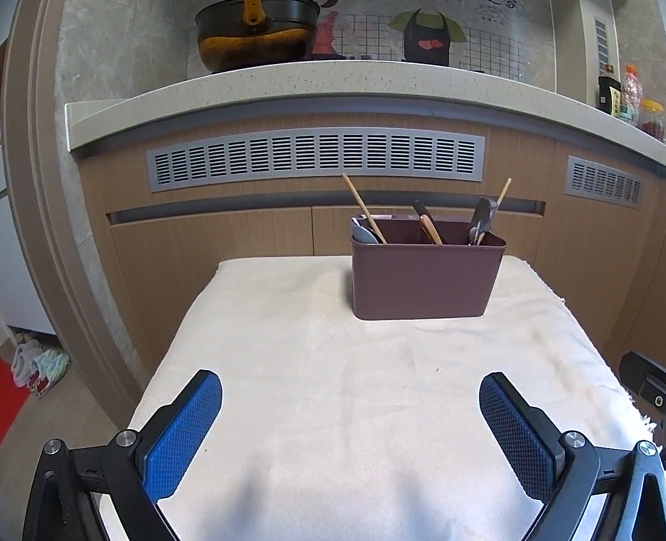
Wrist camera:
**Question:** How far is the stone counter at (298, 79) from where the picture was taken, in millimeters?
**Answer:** 380 millimeters.

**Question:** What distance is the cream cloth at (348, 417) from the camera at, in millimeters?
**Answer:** 247 millimeters.

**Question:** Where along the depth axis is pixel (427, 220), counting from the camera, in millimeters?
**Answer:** 338 millimeters.

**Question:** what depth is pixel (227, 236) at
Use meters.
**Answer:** 0.524 meters.

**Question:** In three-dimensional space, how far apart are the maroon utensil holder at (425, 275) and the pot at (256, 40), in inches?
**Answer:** 22.9 inches.

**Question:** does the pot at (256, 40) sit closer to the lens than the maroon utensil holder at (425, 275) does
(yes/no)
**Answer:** No.

